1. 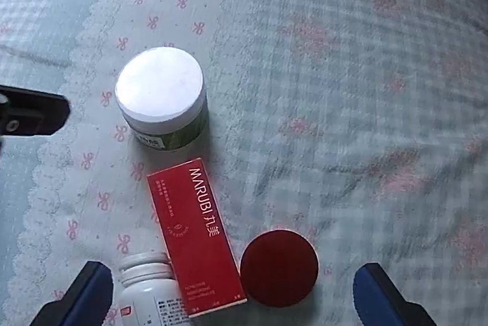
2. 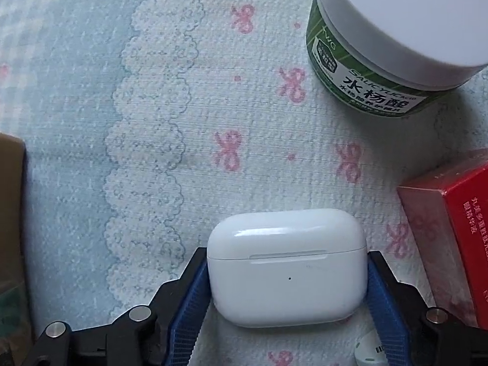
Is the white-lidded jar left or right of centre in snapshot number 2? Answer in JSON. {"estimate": "right"}
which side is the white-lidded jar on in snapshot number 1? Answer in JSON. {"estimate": "left"}
